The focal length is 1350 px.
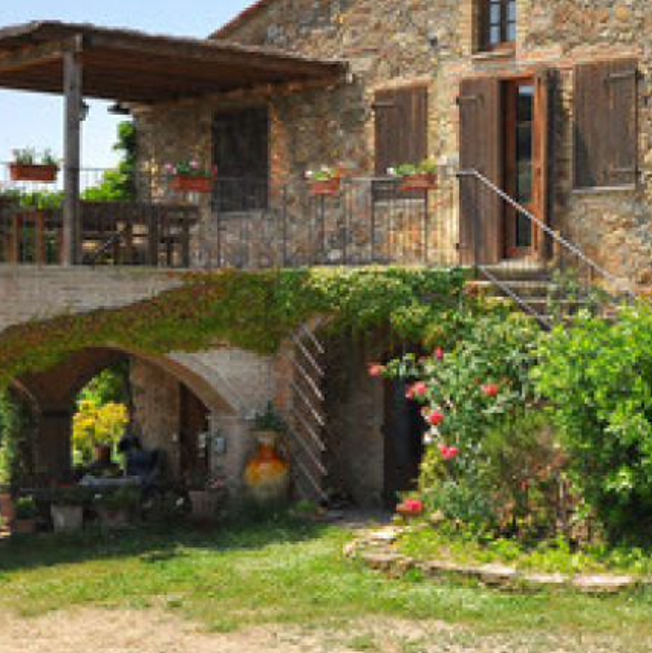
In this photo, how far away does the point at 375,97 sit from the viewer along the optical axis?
55.5 feet

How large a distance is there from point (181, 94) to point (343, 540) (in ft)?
26.0

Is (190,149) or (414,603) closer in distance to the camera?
(414,603)

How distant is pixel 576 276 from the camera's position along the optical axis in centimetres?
1480

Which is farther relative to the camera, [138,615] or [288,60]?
[288,60]

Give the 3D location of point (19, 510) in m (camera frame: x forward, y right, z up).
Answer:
(15.07, -3.25, -1.96)

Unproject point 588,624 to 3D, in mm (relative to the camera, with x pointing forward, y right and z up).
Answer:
(9864, 1929, -2198)

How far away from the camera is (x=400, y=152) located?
54.4 ft

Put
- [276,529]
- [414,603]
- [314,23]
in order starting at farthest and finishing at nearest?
[314,23] → [276,529] → [414,603]

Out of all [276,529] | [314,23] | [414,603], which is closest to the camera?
[414,603]

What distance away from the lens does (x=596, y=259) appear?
581 inches

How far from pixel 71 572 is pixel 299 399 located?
13.0 ft

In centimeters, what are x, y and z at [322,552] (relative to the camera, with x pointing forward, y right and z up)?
(1301, -2, -215)

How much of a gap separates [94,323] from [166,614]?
4.28 meters

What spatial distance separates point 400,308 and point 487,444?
8.22ft

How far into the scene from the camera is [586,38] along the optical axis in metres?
14.8

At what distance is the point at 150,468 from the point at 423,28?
20.9ft

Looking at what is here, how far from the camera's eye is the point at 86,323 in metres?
14.2

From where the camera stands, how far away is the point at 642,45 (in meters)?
14.3

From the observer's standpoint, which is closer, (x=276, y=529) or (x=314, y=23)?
(x=276, y=529)

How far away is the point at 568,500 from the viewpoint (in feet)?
40.6

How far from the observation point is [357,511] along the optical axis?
1596 cm

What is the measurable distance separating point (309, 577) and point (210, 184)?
612 cm
